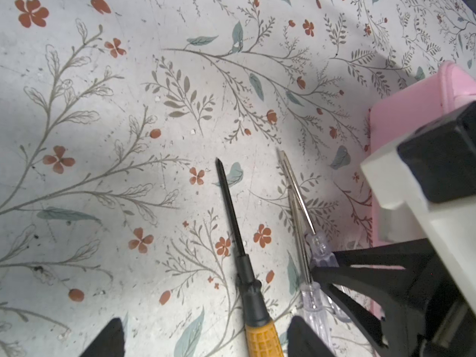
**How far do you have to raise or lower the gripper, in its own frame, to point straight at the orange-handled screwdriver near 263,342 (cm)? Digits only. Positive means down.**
+6.7

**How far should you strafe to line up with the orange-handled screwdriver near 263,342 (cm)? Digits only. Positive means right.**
+3.8

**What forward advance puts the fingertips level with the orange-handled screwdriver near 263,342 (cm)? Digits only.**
4.1

